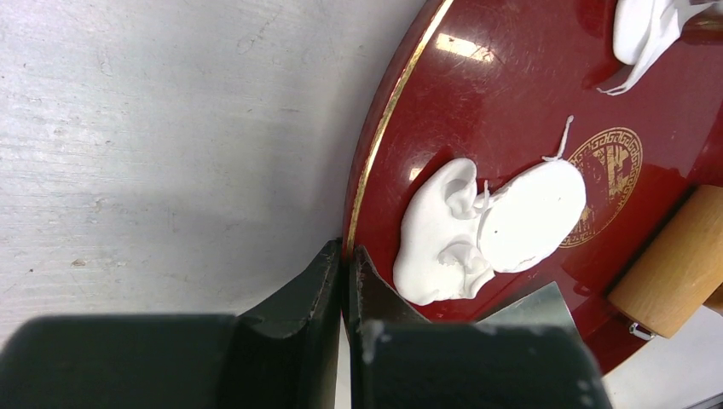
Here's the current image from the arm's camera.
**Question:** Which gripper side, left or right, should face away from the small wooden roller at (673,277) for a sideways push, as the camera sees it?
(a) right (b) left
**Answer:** (b)

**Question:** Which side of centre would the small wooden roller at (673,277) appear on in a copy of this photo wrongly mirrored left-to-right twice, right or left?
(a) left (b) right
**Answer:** (b)

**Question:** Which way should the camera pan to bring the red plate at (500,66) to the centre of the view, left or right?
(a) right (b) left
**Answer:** (a)

